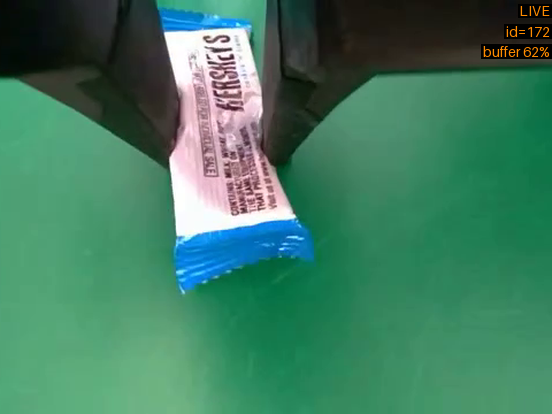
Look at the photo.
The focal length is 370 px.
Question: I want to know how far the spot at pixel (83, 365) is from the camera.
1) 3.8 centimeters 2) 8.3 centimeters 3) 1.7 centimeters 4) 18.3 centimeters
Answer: 2)

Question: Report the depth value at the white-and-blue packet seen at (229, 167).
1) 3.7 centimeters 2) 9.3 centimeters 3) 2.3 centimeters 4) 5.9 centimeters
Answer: 2)

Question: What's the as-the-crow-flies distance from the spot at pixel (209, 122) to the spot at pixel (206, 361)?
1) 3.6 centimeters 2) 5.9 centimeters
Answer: 2)

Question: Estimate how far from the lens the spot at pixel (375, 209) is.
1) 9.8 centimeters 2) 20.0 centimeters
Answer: 1)

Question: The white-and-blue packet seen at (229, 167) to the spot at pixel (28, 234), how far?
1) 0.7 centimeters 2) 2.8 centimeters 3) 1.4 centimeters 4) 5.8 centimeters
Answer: 4)

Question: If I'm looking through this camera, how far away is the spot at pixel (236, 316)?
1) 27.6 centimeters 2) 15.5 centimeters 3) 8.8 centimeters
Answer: 3)

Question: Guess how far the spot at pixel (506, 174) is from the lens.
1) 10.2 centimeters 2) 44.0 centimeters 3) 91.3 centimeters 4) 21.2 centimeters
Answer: 1)

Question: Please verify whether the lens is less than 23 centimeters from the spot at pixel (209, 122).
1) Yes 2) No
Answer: 1)

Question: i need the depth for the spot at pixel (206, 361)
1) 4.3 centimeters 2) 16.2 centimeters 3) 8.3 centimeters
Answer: 3)

